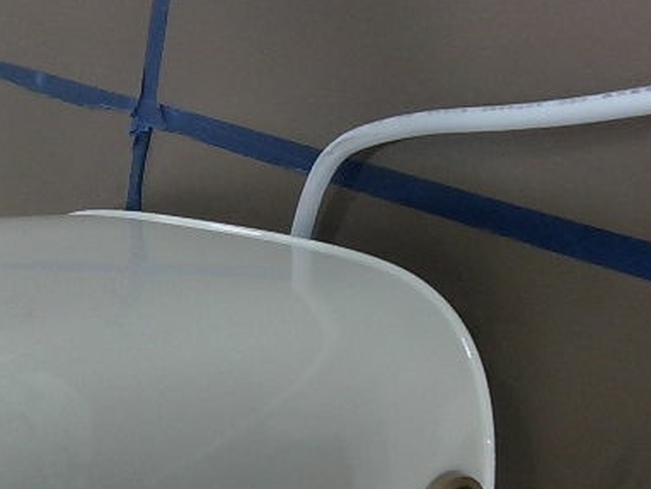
From the lens, the surface at column 515, row 113 is about 22 cm away.
From the lens, the surface at column 629, row 454 is about 21 cm away.
From the lens, the surface at column 157, row 12 is about 33 cm away.
From the lens, the surface at column 60, row 34 is about 37 cm away.
From the lens, the surface at column 592, row 229 is about 21 cm away.
From the lens, the surface at column 247, row 321 is about 18 cm away.
The surface at column 435, row 408 lies at roughly 20 cm from the camera.
